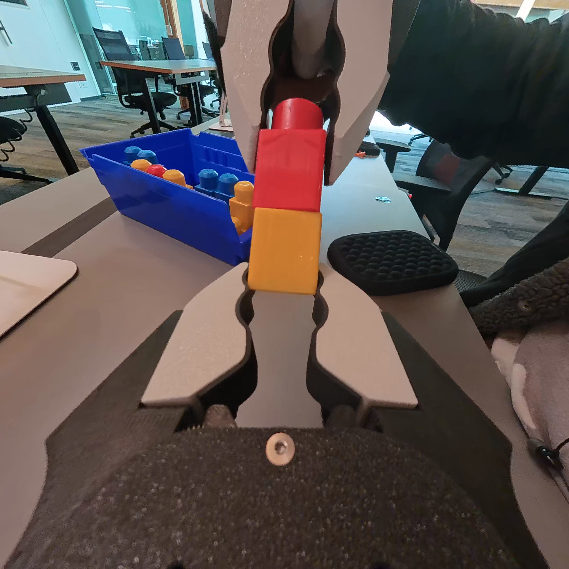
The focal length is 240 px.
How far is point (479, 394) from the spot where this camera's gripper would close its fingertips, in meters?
0.24

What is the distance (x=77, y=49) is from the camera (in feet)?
14.13

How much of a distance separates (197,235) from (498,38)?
0.37 meters

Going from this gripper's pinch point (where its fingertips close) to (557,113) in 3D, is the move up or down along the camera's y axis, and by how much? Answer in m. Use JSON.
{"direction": "up", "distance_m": 0.155}

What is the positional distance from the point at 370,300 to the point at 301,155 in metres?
0.07

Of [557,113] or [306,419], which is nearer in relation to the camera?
[306,419]

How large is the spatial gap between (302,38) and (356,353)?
0.588 feet

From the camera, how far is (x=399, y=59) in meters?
0.21

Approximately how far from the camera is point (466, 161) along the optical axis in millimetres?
836

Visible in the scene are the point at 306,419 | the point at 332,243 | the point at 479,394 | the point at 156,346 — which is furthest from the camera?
the point at 332,243

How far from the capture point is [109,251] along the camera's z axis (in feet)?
1.14

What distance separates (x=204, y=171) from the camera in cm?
33.0

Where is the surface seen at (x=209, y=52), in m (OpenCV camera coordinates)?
(-1.359, -4.179, 4.302)

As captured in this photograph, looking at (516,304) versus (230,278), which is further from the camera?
(516,304)

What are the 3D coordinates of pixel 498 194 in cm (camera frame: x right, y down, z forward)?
(233.3, -98.0, 260.9)

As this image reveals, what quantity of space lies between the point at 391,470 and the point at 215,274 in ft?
1.01

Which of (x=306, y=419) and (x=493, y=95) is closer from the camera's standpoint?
(x=306, y=419)

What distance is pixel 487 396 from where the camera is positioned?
0.23 m

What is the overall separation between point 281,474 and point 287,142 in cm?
12.0

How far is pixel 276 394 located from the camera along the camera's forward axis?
21.6 centimetres

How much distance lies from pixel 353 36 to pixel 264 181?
0.08 m

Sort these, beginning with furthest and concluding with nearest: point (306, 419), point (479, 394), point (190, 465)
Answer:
1. point (479, 394)
2. point (306, 419)
3. point (190, 465)

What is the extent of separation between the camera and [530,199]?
256.9cm

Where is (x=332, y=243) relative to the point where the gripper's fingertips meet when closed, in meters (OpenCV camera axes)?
(0.076, -0.055, 0.226)

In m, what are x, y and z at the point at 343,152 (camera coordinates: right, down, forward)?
(0.029, -0.066, 0.119)

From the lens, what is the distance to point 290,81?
164 millimetres

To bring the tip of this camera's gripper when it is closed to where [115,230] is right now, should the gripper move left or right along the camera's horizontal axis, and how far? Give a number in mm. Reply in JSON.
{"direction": "left", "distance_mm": 271}
